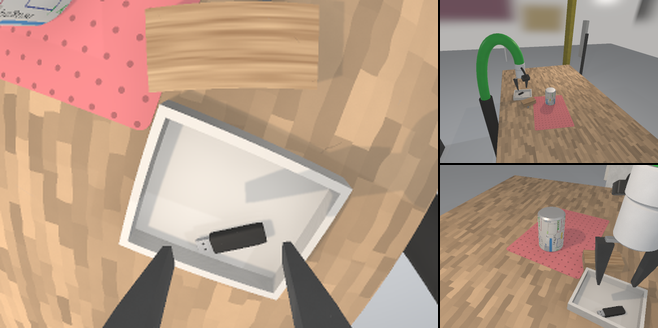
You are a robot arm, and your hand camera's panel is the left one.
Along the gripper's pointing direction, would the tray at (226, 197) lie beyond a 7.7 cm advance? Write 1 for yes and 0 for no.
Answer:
0
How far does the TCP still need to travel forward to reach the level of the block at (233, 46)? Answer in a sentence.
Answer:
To be level with the block at (233, 46), the gripper must still advance 3.3 cm.
